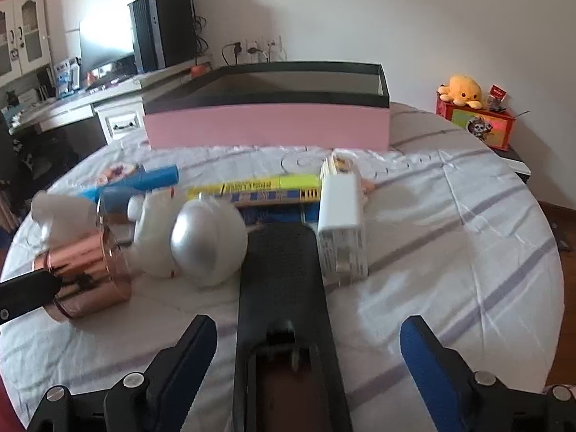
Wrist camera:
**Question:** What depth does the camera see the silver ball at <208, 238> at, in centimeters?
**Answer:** 13.9 centimeters.

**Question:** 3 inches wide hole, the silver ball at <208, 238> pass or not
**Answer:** yes

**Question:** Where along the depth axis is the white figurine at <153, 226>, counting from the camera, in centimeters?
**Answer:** The white figurine at <153, 226> sits about 13.9 centimeters away.

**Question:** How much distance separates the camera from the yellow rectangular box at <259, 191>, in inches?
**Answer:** About 7.8 inches.

